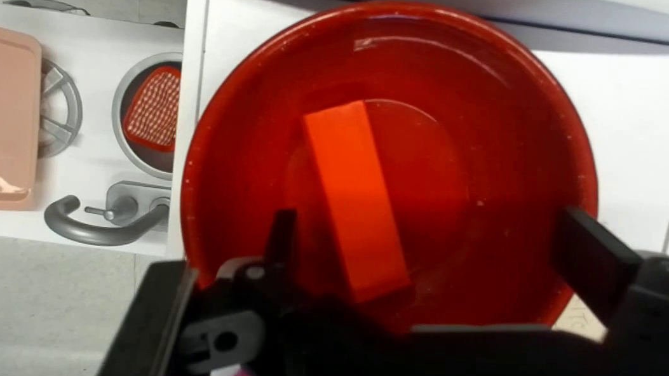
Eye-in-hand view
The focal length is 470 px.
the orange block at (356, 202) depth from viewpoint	21.2 cm
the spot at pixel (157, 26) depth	58.3 cm
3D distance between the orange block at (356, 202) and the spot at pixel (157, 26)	48.4 cm
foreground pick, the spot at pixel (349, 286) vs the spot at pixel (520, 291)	The spot at pixel (520, 291)
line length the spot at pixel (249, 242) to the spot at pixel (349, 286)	5.1 cm
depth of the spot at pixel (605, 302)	13.0 cm
